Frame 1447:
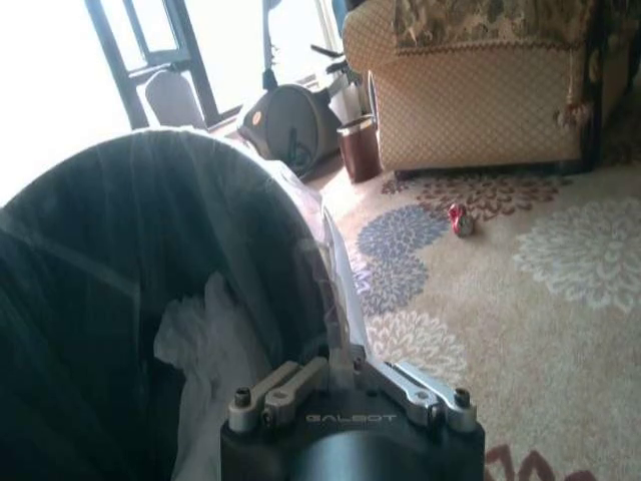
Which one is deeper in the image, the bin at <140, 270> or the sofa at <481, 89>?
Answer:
The sofa
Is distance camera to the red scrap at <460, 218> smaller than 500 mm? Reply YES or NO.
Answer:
NO
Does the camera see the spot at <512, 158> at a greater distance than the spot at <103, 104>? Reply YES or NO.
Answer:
NO
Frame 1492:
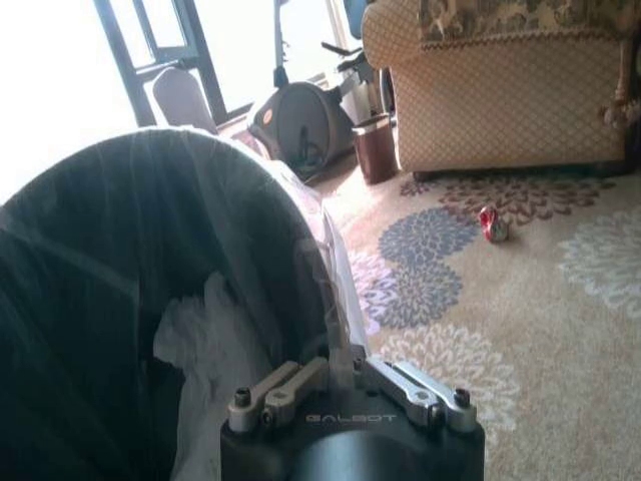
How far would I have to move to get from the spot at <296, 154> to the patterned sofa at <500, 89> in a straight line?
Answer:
1360 mm
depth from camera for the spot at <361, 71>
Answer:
2658 mm
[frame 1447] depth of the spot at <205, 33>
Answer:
2857 mm
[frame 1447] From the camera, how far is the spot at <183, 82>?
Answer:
2639 mm
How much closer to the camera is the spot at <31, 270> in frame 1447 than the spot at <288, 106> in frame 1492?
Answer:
2003 mm
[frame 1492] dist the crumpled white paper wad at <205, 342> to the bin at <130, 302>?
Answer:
56 mm
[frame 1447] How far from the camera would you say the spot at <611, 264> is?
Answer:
752 mm
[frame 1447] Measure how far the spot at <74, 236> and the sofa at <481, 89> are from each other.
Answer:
1364 mm
